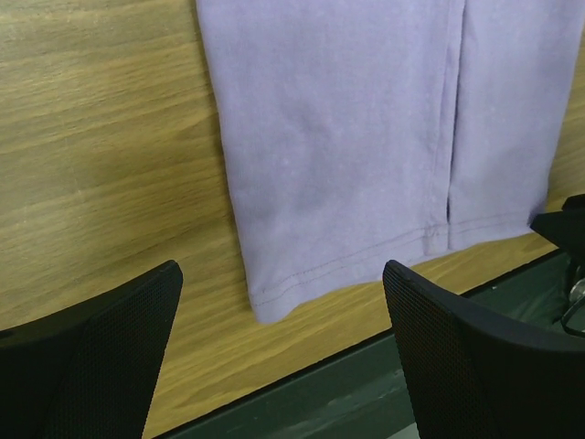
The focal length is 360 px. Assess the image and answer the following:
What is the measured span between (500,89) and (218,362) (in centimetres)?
25.1

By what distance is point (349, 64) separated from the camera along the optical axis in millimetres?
175

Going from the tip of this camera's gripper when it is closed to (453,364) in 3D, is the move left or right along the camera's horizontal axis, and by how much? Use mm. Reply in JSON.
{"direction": "right", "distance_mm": 44}

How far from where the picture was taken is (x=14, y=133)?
0.465 ft

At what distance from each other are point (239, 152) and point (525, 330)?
0.14m

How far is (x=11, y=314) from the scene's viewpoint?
0.17 m

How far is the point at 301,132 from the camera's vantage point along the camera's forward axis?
188 millimetres

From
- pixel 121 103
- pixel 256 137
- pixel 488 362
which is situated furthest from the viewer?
pixel 256 137

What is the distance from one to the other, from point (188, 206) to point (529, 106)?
0.23 meters

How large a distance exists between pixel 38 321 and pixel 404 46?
190 millimetres

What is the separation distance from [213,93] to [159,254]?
0.09 m

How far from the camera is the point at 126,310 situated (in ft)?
0.34

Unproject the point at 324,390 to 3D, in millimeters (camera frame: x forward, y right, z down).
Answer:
(277, 23, 130)

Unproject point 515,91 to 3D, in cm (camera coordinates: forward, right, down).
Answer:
(23.2, 14.5, -8.7)

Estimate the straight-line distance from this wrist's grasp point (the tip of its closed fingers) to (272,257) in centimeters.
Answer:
5.8

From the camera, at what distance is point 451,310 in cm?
9.1

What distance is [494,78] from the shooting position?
0.722 feet

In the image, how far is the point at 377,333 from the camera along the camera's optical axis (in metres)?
0.28

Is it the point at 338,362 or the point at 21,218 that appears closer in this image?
the point at 21,218

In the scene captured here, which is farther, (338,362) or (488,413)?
(338,362)

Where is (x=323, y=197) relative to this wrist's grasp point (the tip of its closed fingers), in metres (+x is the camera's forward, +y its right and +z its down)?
(0.059, 0.023, -0.034)

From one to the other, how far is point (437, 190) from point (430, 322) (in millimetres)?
153

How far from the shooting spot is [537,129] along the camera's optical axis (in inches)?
9.89

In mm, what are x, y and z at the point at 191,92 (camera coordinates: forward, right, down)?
(160, -47, -59)

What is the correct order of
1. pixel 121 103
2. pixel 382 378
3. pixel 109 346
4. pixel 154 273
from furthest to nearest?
pixel 382 378 → pixel 121 103 → pixel 154 273 → pixel 109 346

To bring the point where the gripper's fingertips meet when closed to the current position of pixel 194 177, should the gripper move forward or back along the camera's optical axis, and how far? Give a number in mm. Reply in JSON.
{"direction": "forward", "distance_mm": 27}

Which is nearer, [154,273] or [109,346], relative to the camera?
[109,346]
